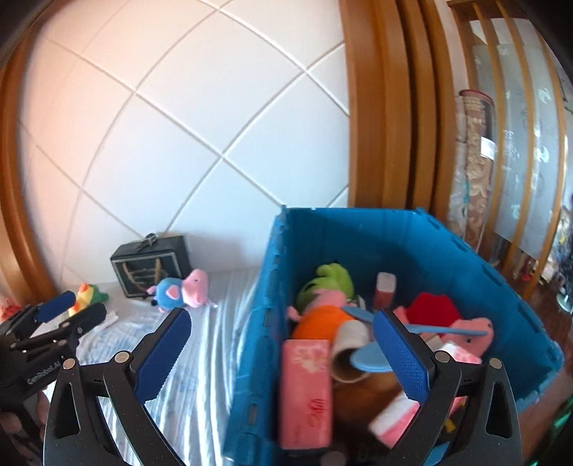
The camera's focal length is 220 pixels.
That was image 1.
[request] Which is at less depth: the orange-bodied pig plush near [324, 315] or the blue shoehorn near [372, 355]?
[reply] blue shoehorn
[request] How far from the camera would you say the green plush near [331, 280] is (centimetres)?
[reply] 50.8
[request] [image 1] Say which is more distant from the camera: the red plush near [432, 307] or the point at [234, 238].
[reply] point at [234, 238]
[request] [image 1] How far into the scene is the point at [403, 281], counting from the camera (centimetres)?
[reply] 56.8
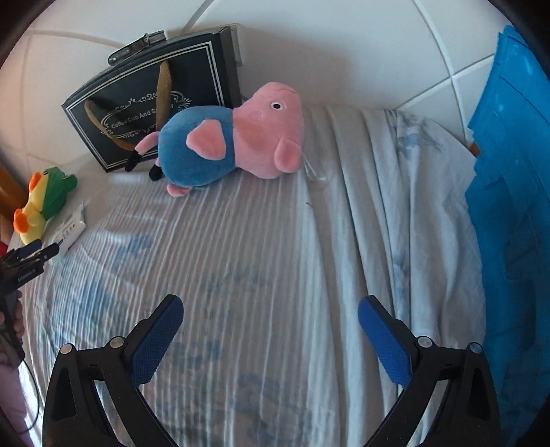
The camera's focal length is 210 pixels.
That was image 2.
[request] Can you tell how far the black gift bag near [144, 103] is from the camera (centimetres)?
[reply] 21.1
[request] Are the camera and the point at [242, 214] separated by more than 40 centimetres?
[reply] No
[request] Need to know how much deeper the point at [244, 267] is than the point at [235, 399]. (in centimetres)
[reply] 6.2
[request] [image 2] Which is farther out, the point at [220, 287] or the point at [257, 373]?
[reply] point at [220, 287]
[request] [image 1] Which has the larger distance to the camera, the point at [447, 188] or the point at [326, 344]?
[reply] point at [447, 188]
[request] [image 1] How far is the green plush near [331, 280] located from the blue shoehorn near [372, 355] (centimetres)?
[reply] 35.0
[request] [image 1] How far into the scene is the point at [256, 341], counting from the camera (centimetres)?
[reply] 19.5
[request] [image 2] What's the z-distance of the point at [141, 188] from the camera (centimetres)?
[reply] 27.6
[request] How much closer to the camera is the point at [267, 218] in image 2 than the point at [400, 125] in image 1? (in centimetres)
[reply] 34.1
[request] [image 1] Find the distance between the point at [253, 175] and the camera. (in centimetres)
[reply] 72.1
